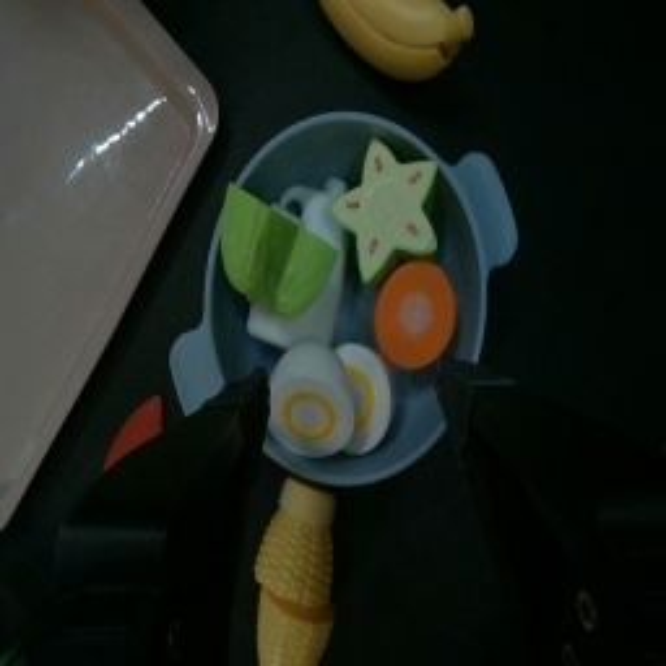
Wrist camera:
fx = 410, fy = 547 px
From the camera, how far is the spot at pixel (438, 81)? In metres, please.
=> ~0.263 m
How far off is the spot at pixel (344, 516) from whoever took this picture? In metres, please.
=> ~0.268 m
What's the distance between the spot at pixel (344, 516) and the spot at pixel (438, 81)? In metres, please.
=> ~0.221 m
